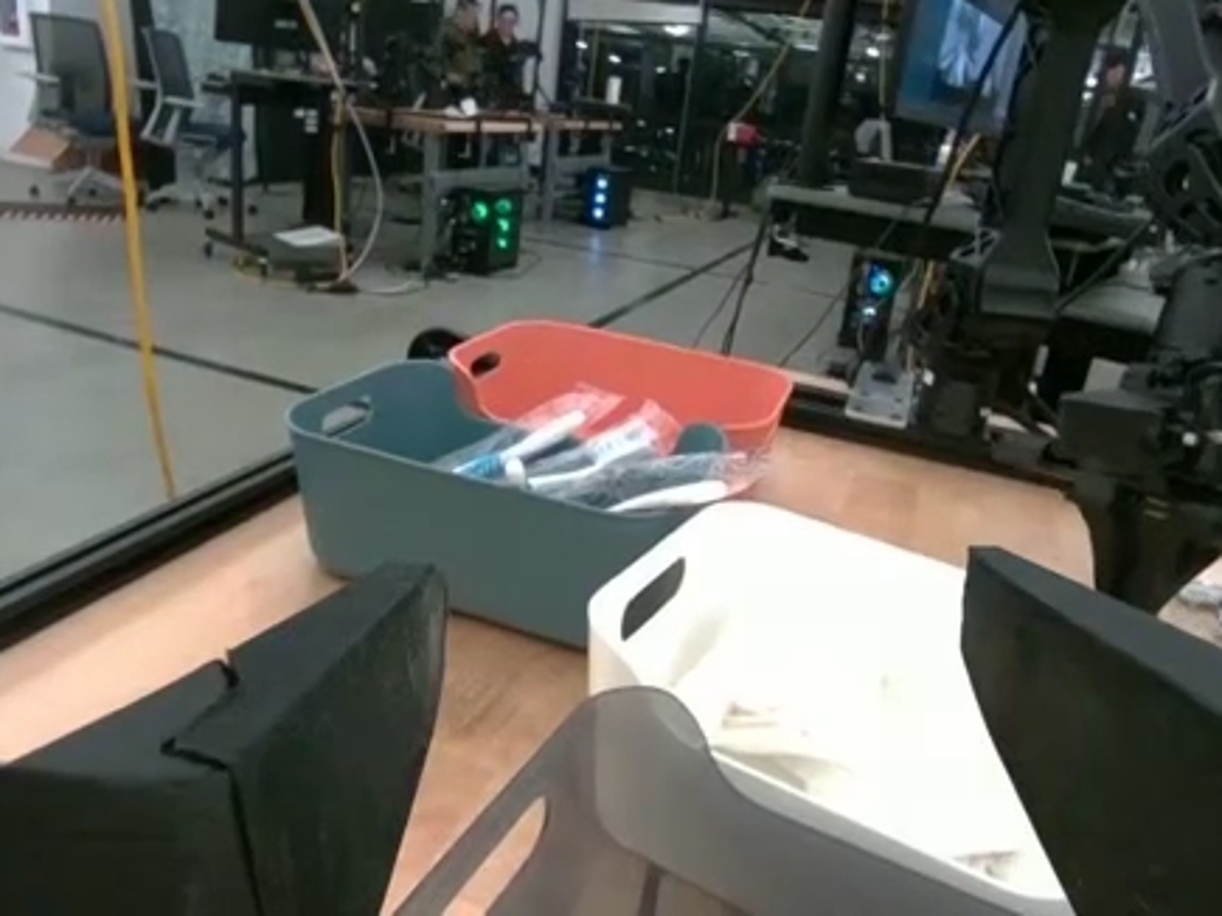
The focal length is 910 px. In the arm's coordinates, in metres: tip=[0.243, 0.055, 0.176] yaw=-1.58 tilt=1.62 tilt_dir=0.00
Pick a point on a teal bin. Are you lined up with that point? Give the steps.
Teal bin: at (526, 549)
Spot straight below the gripper: below the image
Offset right in the image ≈ -0.036 m
Offset up in the image ≈ 0.259 m
Image right, in the arm's axes = (cos(yaw), sin(yaw)) = (cos(-1.58), sin(-1.58)) = (-0.009, -1.000)
Image up, in the arm's axes = (-sin(yaw), cos(yaw)) = (1.000, -0.009)
Move = offset right × image right + offset up × image up = -0.036 × (-0.009, -1.000) + 0.259 × (1.000, -0.009) = (0.259, 0.034) m
Goal = tip + move = (0.243, 0.055) + (0.259, 0.034) = (0.502, 0.089) m
Length of the move = √(0.259² + 0.034²) = 0.261 m
Lined up (within 0.02 m)? 0.261 ≥ 0.02, so no
